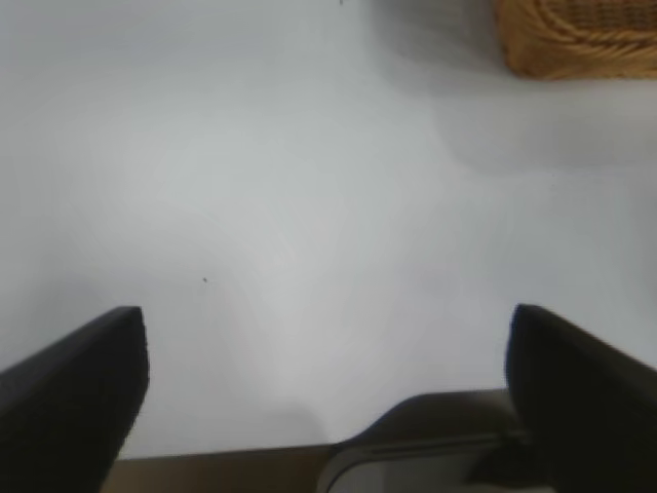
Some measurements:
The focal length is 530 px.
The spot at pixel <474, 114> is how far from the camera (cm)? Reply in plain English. The range from the camera to the spot at pixel <474, 114> is 36.1 cm.
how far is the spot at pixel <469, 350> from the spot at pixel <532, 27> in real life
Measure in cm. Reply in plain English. Taking depth into account, the spot at pixel <532, 27> and the spot at pixel <469, 350> are 18.4 cm apart.
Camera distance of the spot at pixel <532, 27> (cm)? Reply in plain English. The spot at pixel <532, 27> appears at a camera distance of 28.0 cm.
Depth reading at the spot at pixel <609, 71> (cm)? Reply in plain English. Seen from the camera, the spot at pixel <609, 71> lies at a depth of 33.2 cm.
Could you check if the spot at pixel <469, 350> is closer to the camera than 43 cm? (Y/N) Y
